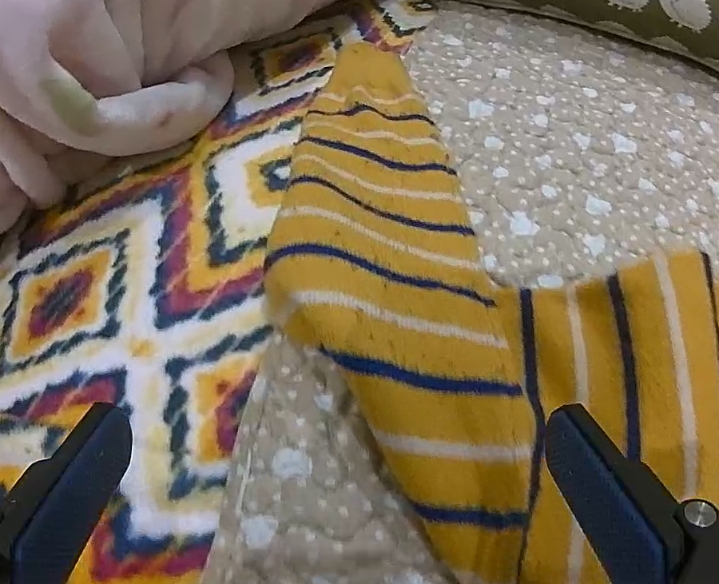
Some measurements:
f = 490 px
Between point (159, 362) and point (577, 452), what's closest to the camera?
point (577, 452)
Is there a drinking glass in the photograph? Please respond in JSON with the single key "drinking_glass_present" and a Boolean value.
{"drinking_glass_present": false}
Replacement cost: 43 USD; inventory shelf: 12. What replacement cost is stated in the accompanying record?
43 USD
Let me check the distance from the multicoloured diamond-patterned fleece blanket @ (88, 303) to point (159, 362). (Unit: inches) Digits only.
2.3
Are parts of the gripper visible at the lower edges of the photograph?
Yes, on both sides.
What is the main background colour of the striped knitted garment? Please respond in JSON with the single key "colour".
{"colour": "mustard yellow"}
